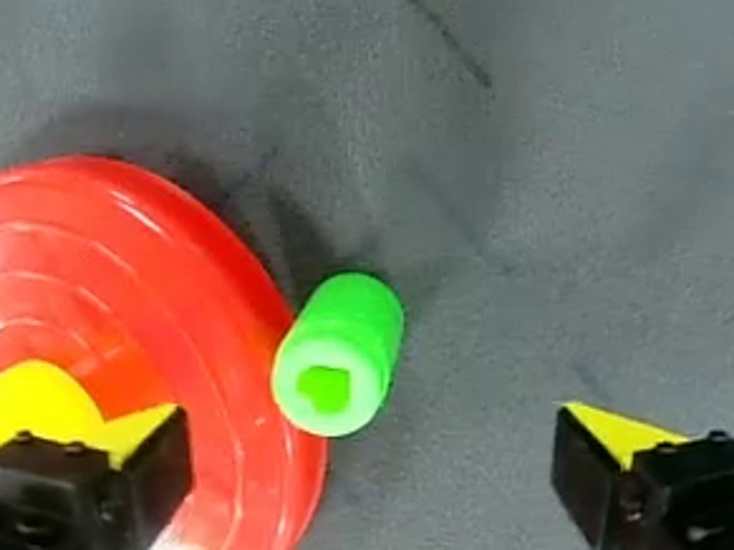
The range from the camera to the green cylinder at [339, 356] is 0.10 metres.
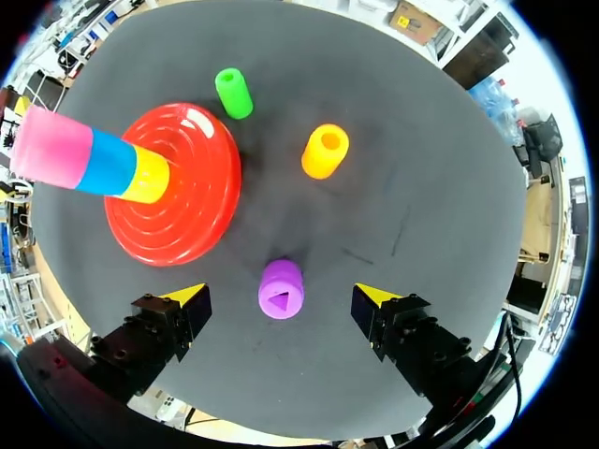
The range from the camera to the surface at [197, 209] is 0.16 metres.
